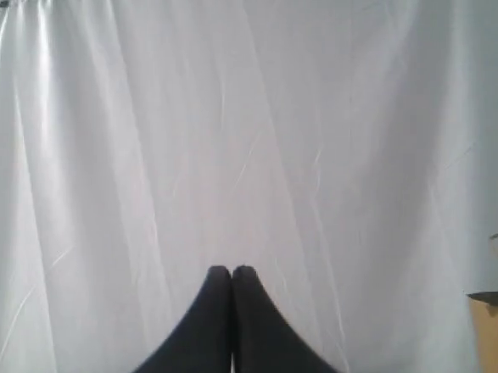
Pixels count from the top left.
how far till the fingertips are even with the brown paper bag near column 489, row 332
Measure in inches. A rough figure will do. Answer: About 10 in
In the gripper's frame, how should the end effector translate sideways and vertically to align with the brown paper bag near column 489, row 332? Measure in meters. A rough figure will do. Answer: 0.27 m to the right and 0.23 m down
